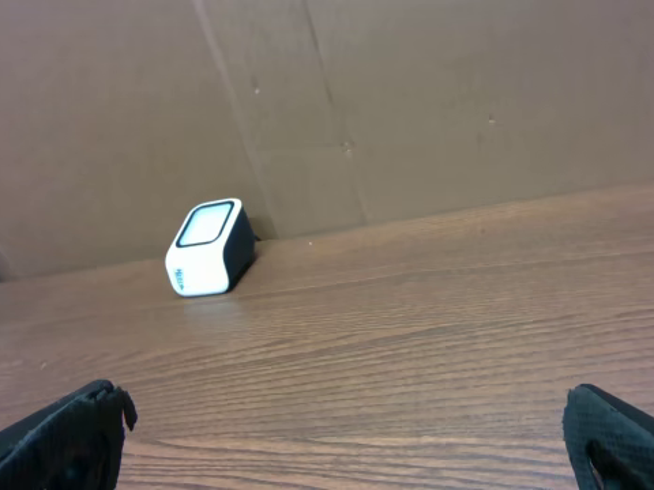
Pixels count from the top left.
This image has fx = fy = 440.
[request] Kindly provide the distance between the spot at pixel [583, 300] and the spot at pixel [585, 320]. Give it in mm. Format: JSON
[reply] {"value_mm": 29}
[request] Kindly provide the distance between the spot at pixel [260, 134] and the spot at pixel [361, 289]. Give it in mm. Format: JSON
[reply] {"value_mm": 287}
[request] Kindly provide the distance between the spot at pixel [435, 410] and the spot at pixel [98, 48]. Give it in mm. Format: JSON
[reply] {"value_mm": 661}
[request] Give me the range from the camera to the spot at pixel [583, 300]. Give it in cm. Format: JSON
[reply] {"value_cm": 37.5}
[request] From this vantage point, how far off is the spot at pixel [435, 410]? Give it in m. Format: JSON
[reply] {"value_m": 0.319}
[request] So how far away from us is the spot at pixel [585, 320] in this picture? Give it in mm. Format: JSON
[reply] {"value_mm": 352}
